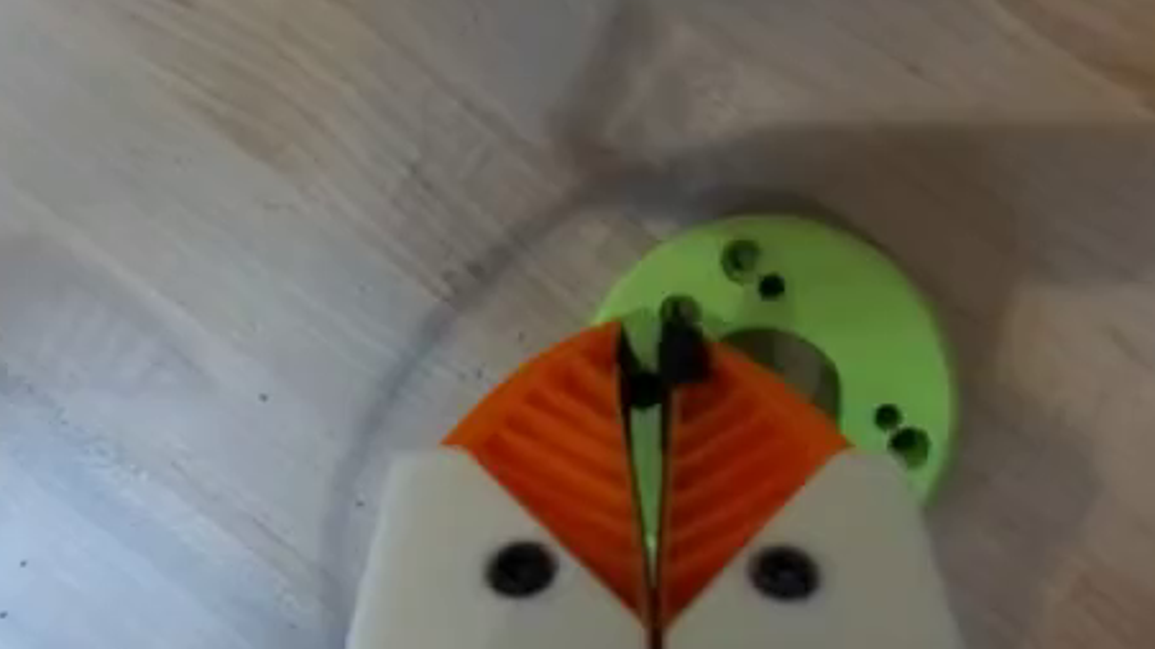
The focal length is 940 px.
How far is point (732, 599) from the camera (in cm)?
13.1
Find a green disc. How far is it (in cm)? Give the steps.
Pixel: (788, 284)
Edge pixels: (661, 243), (955, 404)
Size in pixels = √((955 - 661)² + (404 - 243)²) = 335 px
Real size ≈ 7.6 cm
Depth = focal length · real size / size in pixels = 940 · 7.6 / 335 = 21.3 cm
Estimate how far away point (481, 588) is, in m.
0.135
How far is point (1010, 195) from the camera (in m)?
0.236
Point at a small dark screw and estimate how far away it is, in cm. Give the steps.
Pixel: (522, 571)
Edge pixels: (486, 569), (555, 569)
Size in pixels = 555 - 486 = 69 px
Real size ≈ 1.0 cm
Depth = focal length · real size / size in pixels = 940 · 1.0 / 69 = 13.6 cm
